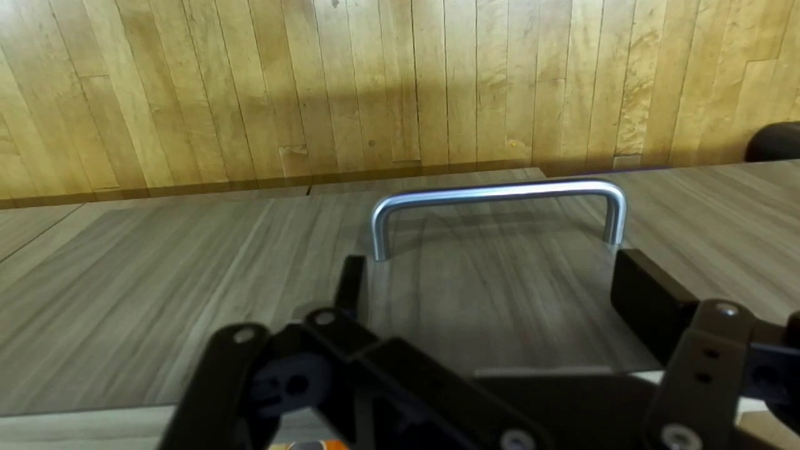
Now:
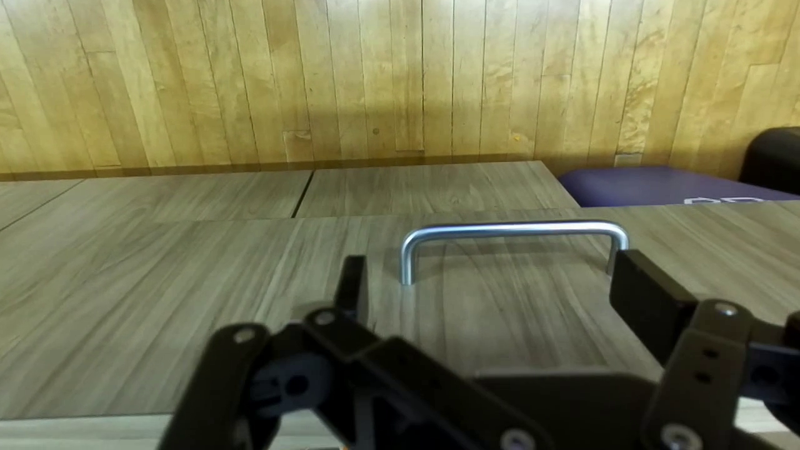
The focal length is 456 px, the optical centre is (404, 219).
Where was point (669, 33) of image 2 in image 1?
[663, 33]
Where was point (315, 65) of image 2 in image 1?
[307, 80]
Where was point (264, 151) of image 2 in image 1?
[261, 168]
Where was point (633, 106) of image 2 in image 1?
[630, 108]
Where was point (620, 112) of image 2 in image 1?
[617, 114]
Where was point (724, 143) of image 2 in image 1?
[724, 140]
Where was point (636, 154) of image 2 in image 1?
[635, 155]
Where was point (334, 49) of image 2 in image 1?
[326, 64]
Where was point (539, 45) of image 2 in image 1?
[532, 51]
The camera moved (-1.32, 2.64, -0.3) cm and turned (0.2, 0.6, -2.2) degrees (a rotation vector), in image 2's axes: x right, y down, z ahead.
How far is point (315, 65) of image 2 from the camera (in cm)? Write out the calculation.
Same point in image 1: (307, 80)
Lens distortion: small
With the camera's turn undone = (307, 80) rotated by (-0.2, -0.6, 2.2) degrees = (307, 78)
Shift in y = 78 − 65 = 13 px
Pixels from centre = 78 − 219 = -141 px
Depth = (focal length × move down − pixels from centre × move ahead) ÷ shift = (456 × 2.64 − (-141) × (-0.3)) ÷ 13 = (1203.84 − 42.3) ÷ 13 = 1161.54 ÷ 13 = 89.3 cm
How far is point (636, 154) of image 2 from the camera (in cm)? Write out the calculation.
Same point in image 1: (635, 155)
Lens distortion: small
With the camera's turn undone = (635, 155) rotated by (-0.2, -0.6, 2.2) degrees = (631, 166)
Shift in y = 166 − 154 = 12 px
Pixels from centre = 166 − 219 = -53 px
Depth = (focal length × move down − pixels from centre × move ahead) ÷ shift = (456 × 2.64 − (-53) × (-0.3)) ÷ 12 = (1203.84 − 15.9) ÷ 12 = 1187.94 ÷ 12 = 99.0 cm
